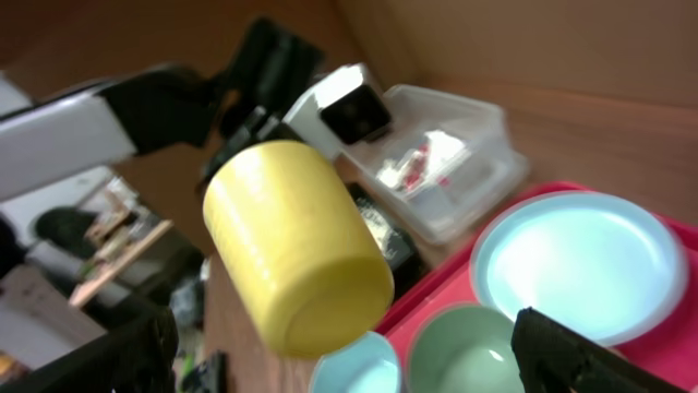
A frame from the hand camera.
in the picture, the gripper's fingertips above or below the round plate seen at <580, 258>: below
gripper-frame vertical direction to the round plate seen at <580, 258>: down
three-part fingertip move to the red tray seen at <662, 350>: 254 millimeters right / 159 millimeters down / 135 millimeters forward
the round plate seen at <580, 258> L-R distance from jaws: 244 millimeters right
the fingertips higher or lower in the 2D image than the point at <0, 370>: higher
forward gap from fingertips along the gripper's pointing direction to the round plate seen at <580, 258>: 237 millimeters
